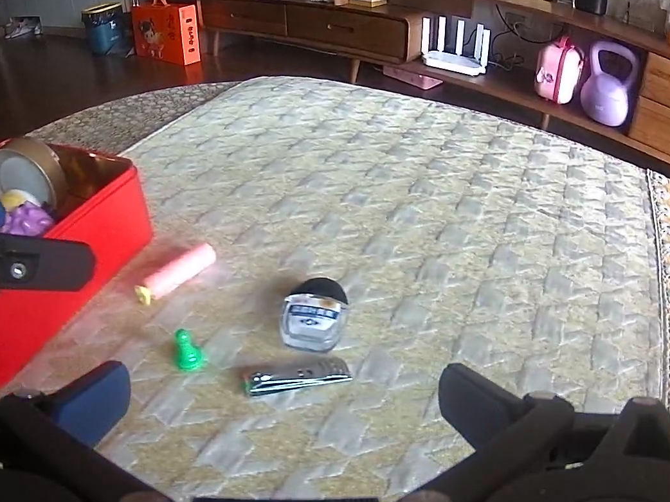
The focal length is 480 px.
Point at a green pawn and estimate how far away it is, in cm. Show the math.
Pixel: (188, 351)
Edge pixels: (175, 331), (195, 371)
Apparent size = √((195 − 175)² + (371 − 331)²) = 45 px
Physical size ≈ 2.5 cm
Distance from the camera = focal length × physical size ÷ apparent size = 480 × 2.5 ÷ 45 = 26.7 cm
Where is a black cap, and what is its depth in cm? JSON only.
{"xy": [317, 288], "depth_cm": 28.9}
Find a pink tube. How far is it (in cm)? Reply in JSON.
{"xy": [177, 275], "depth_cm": 31.1}
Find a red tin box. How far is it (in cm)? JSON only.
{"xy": [90, 227], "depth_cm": 29.6}
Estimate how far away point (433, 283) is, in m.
0.308
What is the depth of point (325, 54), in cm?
208.5
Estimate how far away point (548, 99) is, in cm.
134.5
